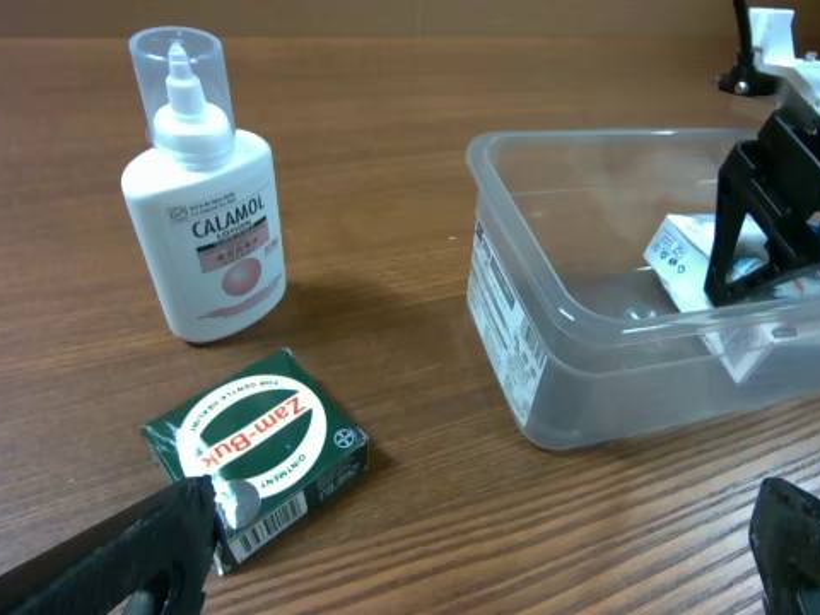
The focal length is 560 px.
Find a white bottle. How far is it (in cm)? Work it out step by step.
Position in the image: (200, 193)
Edges: (126, 203), (271, 155)
Apparent span = sqrt((271 - 126)^2 + (203 - 155)^2) = 153 px
Real span ≈ 5.8 cm
Distance from the camera = focal length * real span / apparent span = 560 * 5.8 / 153 = 21.2 cm
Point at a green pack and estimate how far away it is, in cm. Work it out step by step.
Position in the image: (260, 434)
Edges: (223, 382), (301, 517)
Apparent span = sqrt((301 - 223)^2 + (517 - 382)^2) = 156 px
Real span ≈ 6.4 cm
Distance from the camera = focal length * real span / apparent span = 560 * 6.4 / 156 = 23.0 cm
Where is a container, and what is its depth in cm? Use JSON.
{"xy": [610, 364], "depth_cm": 20.9}
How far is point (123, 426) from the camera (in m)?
0.236
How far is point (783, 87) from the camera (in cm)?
26.8
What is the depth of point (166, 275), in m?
0.237
